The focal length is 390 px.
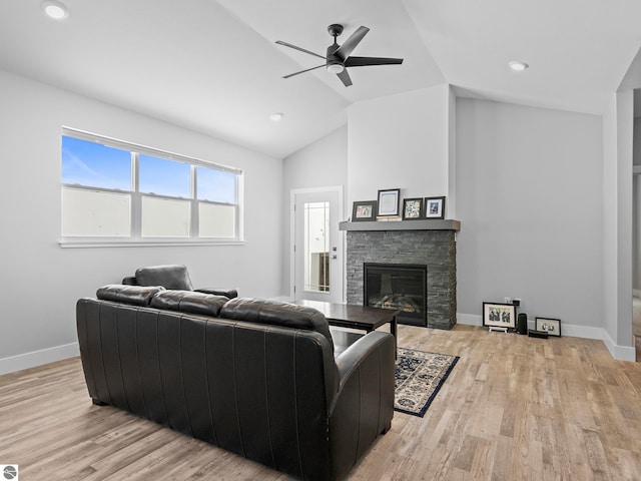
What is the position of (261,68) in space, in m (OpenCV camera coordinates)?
(-0.64, -1.88, 4.23)

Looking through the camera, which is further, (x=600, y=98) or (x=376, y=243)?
(x=376, y=243)

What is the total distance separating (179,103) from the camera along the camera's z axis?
4500 millimetres

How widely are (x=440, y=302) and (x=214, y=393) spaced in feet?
11.8

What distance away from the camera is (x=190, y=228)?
5316mm

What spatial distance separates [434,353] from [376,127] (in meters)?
3.13

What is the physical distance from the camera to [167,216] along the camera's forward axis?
16.4 feet

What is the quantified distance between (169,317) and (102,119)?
306 centimetres

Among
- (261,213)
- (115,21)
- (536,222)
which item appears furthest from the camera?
(261,213)

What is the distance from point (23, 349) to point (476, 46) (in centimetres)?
498

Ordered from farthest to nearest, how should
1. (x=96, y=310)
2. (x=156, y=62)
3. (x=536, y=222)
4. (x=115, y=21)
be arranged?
(x=536, y=222)
(x=156, y=62)
(x=115, y=21)
(x=96, y=310)

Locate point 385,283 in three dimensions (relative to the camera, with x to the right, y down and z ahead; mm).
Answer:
(894, 589, 5332)

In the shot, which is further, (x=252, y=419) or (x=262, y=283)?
(x=262, y=283)

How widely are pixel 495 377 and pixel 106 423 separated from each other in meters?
2.91

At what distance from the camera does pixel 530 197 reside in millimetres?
4805

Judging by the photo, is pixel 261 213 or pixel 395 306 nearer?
pixel 395 306

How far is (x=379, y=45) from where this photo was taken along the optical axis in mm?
3877

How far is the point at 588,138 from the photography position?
4496 mm

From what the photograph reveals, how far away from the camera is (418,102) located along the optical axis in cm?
507

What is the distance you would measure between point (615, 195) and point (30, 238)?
5533 mm

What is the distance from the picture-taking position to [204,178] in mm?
5559

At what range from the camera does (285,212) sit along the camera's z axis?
6.86 metres

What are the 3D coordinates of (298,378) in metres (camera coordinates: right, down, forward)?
(-0.09, 0.60, 1.67)
